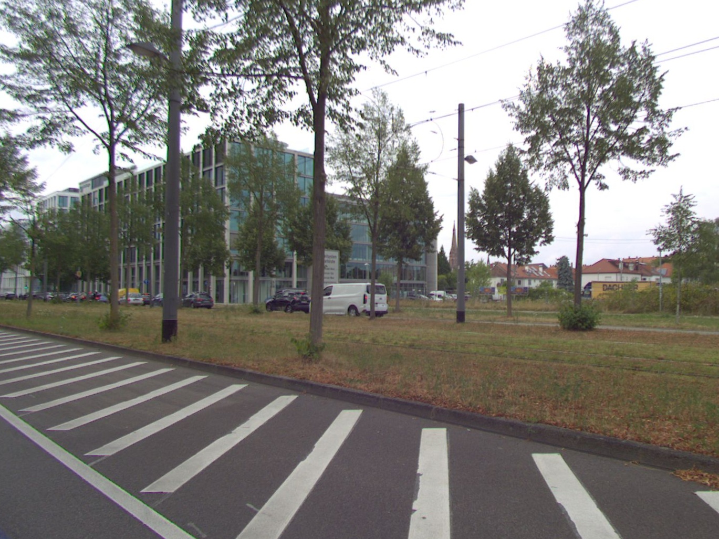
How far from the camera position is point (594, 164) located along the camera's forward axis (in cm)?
1881

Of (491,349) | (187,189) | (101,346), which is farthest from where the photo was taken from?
(187,189)

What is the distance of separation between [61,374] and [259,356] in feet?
10.8

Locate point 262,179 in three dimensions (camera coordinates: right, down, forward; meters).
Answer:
(-5.50, -5.06, 30.86)

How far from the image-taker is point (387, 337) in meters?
14.9

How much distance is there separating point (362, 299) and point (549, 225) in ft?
41.7

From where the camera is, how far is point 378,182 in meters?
23.7

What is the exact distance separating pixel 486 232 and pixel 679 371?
80.3 feet

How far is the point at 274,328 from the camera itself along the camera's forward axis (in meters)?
19.0

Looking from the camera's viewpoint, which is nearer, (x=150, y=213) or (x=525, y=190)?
(x=525, y=190)

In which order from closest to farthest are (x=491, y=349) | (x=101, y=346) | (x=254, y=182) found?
1. (x=491, y=349)
2. (x=101, y=346)
3. (x=254, y=182)

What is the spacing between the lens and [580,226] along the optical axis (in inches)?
684

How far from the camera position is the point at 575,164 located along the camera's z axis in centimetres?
1874

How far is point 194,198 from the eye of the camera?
38.2 m

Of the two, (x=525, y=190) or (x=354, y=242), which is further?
(x=354, y=242)

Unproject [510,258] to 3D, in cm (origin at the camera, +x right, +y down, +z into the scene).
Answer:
(961, -69, 3250)

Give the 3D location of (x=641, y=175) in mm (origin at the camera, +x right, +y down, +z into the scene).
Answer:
(9005, -2952, 16028)

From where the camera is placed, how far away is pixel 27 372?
9.91 m

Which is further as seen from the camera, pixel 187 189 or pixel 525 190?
pixel 187 189

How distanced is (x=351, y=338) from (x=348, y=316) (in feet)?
42.0

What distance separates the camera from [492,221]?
32452 millimetres

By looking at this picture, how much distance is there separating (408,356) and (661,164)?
1288 cm

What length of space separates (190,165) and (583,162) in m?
29.2
